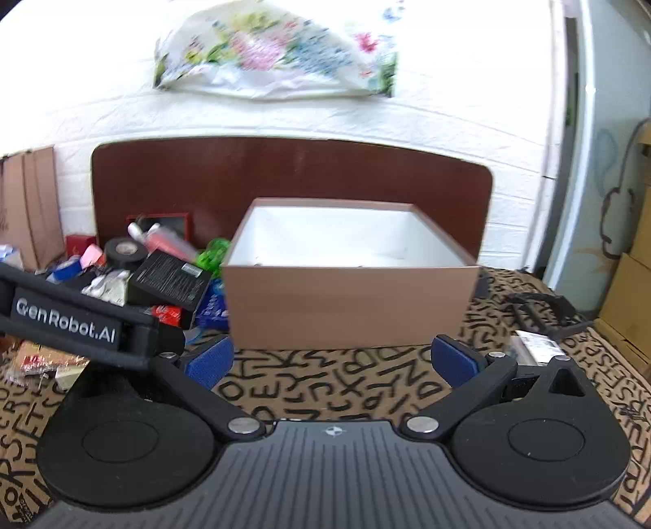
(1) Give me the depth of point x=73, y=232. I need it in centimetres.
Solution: I'd say 50.9 centimetres.
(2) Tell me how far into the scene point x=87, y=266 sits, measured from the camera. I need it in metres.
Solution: The camera is 0.382 metres from point x=87, y=266.
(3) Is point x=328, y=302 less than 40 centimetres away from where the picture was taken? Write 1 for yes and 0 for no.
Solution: 1
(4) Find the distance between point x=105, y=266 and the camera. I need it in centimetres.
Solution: 39.2 centimetres.
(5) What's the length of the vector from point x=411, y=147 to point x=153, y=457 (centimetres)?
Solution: Close to 62.5 centimetres.
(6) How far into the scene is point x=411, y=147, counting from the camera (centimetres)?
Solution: Roughly 57.0 centimetres.
